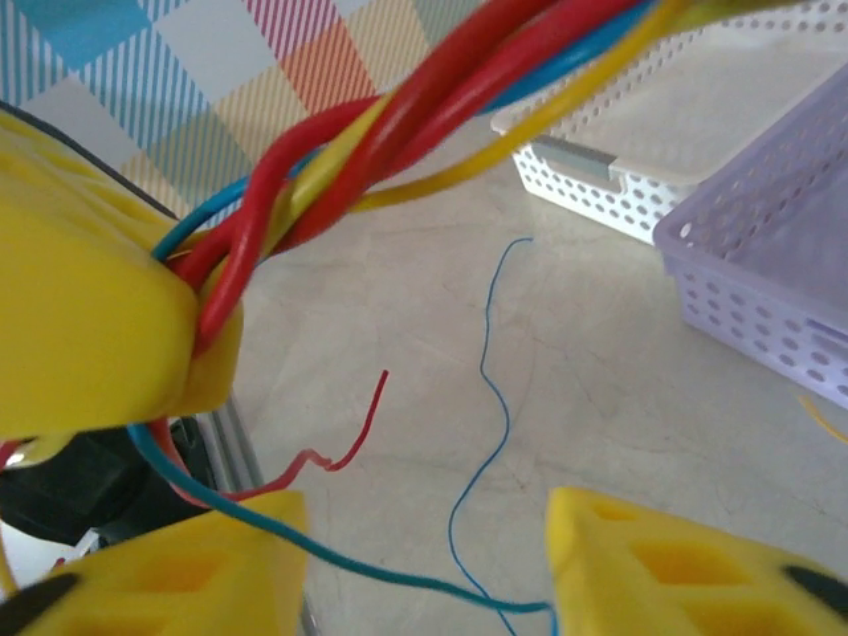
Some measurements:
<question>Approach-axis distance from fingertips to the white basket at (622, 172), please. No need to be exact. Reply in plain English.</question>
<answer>Ignoring sideways offset, the white basket at (622, 172) is ahead of the fingertips along the gripper's axis by 29 cm.</answer>
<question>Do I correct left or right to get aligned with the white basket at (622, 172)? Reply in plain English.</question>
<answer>Horizontally, the white basket at (622, 172) is offset from the gripper to the right.</answer>
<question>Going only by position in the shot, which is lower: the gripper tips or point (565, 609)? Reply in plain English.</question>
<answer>In the shot, point (565, 609) appears lower than the gripper tips.</answer>
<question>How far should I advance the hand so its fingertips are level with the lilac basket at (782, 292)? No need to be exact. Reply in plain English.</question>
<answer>Along where the gripper points, the separation between its tips and the lilac basket at (782, 292) is 16 cm.</answer>
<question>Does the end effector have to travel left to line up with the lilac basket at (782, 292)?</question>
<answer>no</answer>
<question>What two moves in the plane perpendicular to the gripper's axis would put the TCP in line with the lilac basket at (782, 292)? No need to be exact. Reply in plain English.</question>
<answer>The alignment correction needed for the lilac basket at (782, 292) in gripper coordinates is 17 cm to the right and 2 cm down.</answer>
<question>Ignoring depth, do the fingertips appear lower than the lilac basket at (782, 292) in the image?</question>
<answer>Yes.</answer>
